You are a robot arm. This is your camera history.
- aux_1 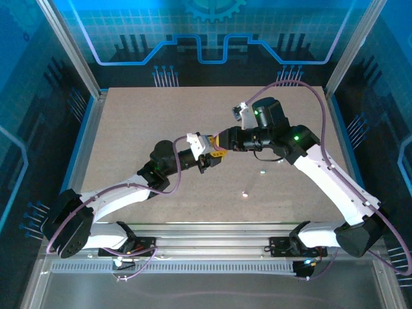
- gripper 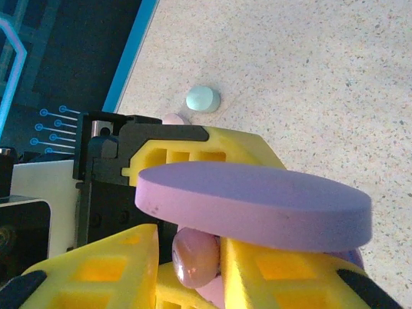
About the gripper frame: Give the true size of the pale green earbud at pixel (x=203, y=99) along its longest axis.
2.4 inches
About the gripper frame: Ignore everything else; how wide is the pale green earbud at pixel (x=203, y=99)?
1.6 inches
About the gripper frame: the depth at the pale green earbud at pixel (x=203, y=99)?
19.1 inches
